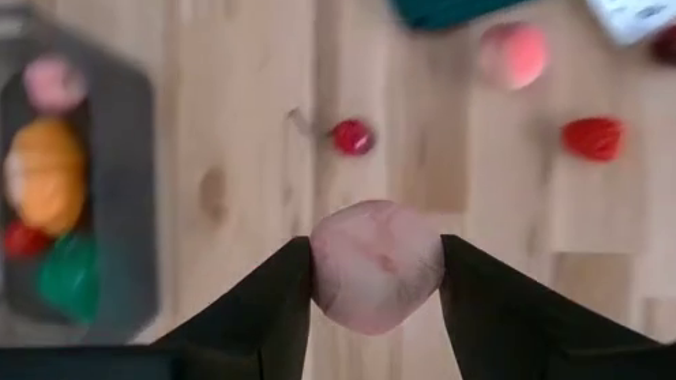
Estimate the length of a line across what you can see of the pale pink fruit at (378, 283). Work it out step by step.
True span ~ 3.0 cm
Endpoints: (373, 200), (382, 333)
Span in the image = sqrt((382 - 373)**2 + (333 - 200)**2) = 133 px
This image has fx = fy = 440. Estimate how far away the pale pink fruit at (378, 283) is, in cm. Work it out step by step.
Depth = focal length * true span / span in the image = 440 * 3.0 / 133 = 9.9 cm
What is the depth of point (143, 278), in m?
0.270
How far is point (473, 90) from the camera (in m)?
0.240
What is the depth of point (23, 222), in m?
0.280
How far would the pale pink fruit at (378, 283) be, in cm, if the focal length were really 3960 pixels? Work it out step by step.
Depth = focal length * true span / span in the image = 3960 * 3.0 / 133 = 89.3 cm
